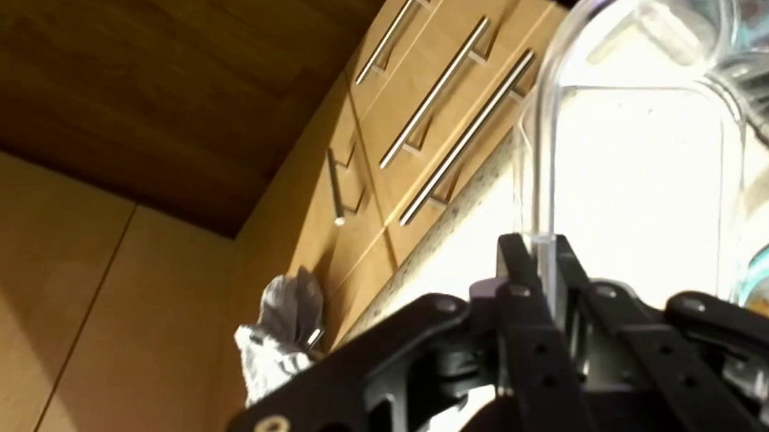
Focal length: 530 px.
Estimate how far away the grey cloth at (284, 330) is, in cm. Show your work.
Actual size ≈ 13.9 cm
Edge pixels: (246, 387), (317, 282)
Apparent size = √((317 - 246)² + (387 - 282)²) = 127 px
Distance from the camera = focal length · actual size / apparent size = 530 · 13.9 / 127 = 58.0 cm
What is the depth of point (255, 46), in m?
1.103
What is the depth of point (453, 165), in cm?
48.3
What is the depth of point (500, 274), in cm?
15.8
